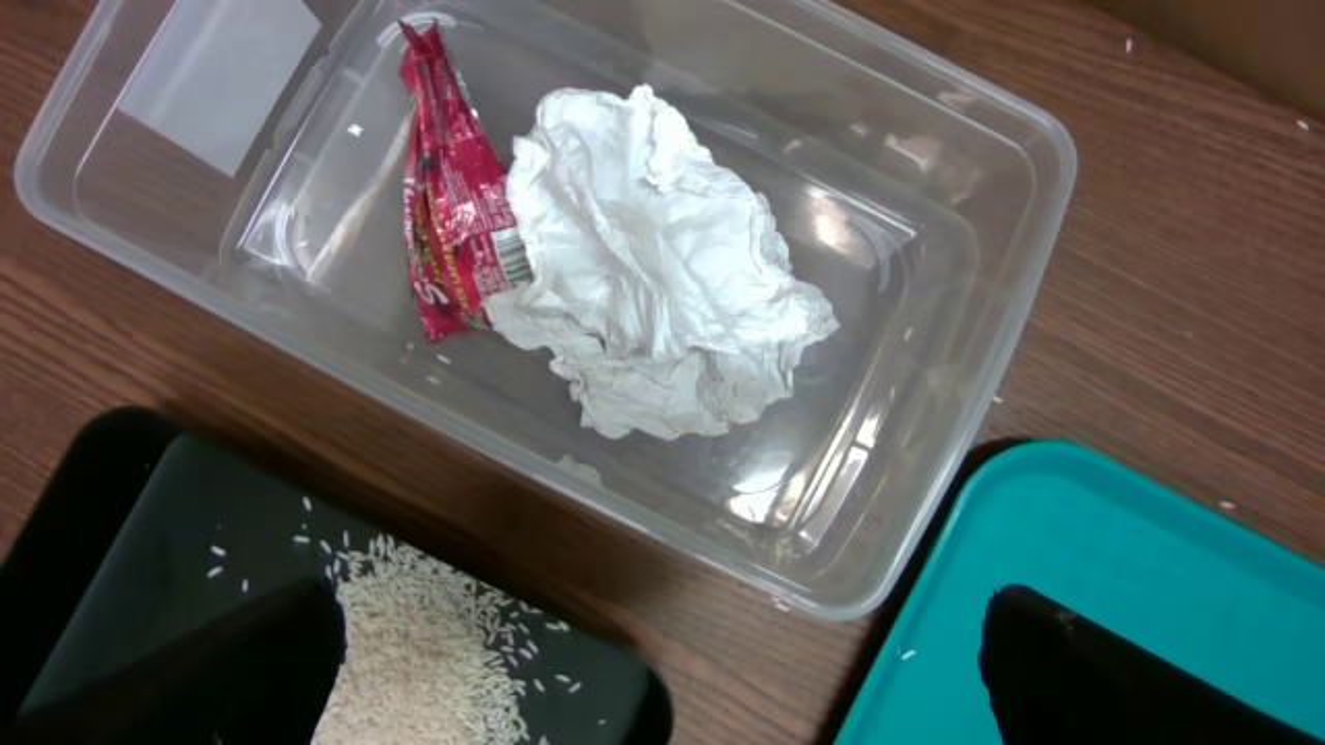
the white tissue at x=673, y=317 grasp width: 11.5 cm
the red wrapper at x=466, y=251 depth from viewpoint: 29.6 cm
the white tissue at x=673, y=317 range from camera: 28.7 cm
